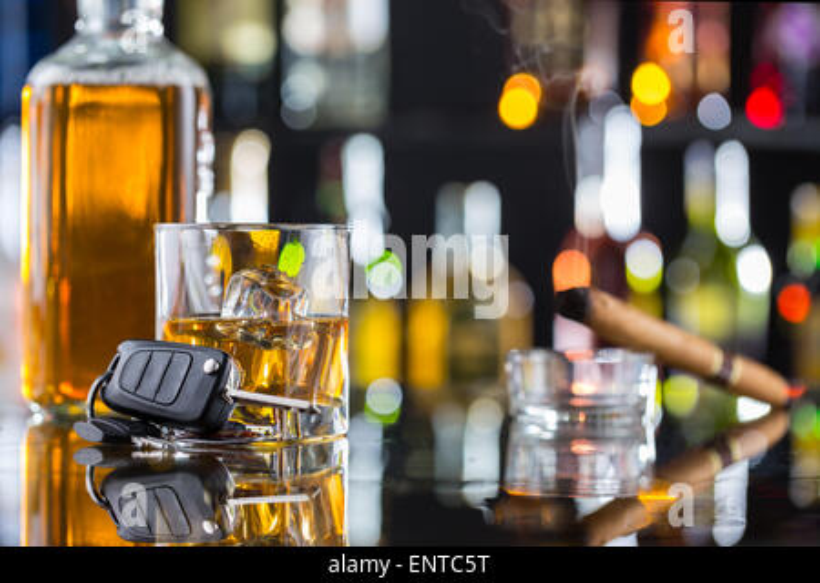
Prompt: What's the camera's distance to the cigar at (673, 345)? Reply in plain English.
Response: The cigar at (673, 345) is at a depth of 1002 millimeters.

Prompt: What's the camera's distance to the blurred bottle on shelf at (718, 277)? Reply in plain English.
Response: The blurred bottle on shelf at (718, 277) is at a depth of 2211 millimeters.

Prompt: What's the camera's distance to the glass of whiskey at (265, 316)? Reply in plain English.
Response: The glass of whiskey at (265, 316) is at a depth of 879 millimeters.

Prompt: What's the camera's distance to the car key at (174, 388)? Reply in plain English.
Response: The car key at (174, 388) is at a depth of 840 millimeters.

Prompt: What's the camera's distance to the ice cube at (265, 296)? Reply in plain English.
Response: The ice cube at (265, 296) is at a depth of 880 millimeters.

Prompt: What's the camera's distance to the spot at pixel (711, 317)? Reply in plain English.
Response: The spot at pixel (711, 317) is at a depth of 2166 millimeters.

